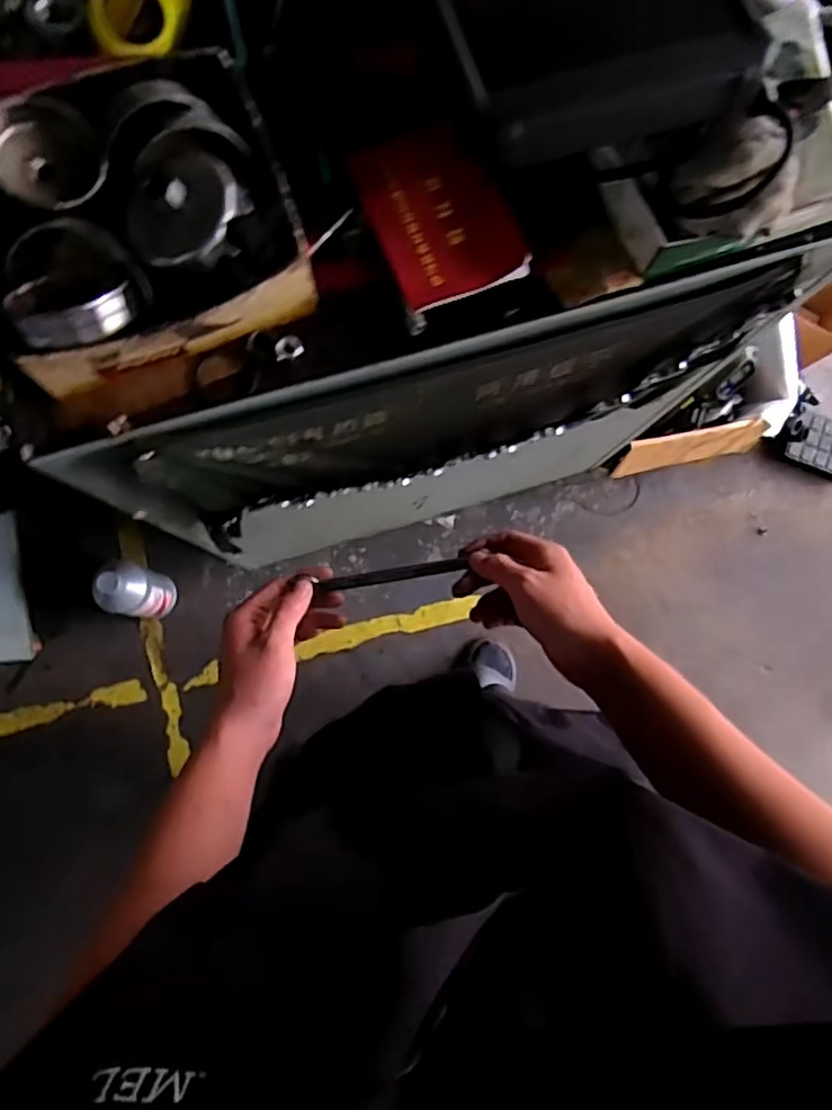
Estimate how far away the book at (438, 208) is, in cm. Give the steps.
Endpoints: (400, 135), (469, 295)
True size ≈ 13.4 cm
Apparent size = √((469 - 400)² + (295 - 135)²) = 174 px
Focal length ≈ 680 px
Depth = focal length · true size / apparent size = 680 · 13.4 / 174 = 52.4 cm
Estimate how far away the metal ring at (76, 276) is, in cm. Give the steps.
Endpoints: (1, 300), (153, 300)
True size ≈ 9.7 cm
Apparent size = 153 - 1 = 152 px
Depth = focal length · true size / apparent size = 680 · 9.7 / 152 = 43.4 cm
